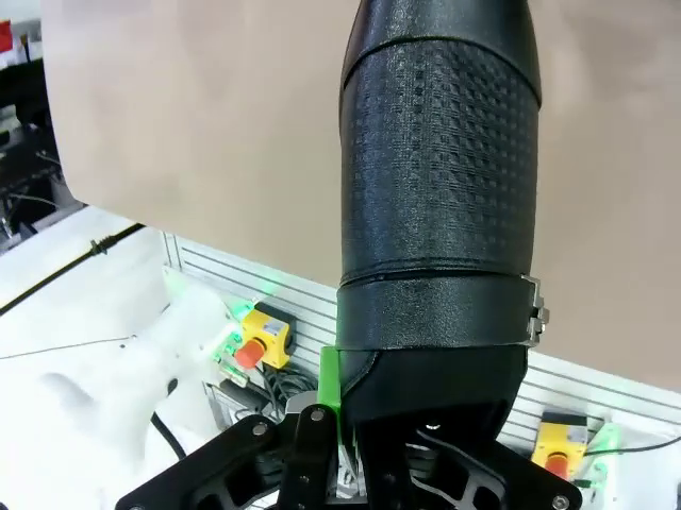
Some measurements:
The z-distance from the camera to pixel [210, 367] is 26.0 inches.
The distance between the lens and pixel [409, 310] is 3.9 inches.
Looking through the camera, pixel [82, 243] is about 55.1 inches away.
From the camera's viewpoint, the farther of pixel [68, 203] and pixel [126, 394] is pixel [68, 203].
